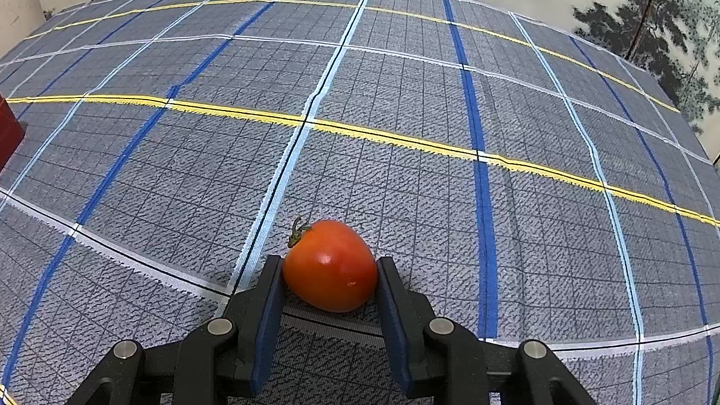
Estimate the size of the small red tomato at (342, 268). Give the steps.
True size ≈ 3.2 cm
Endpoints: (287, 254), (377, 277)
Size in the image = √((377 - 287)² + (277 - 254)²) = 93 px
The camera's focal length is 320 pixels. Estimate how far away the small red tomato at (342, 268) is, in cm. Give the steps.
Depth = focal length · true size / size in the image = 320 · 3.2 / 93 = 11.0 cm
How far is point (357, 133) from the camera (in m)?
0.182
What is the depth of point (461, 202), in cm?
15.1
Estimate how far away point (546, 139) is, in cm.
18.5
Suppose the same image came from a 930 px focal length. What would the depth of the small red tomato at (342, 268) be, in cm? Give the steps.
Depth = focal length · true size / size in the image = 930 · 3.2 / 93 = 32.0 cm
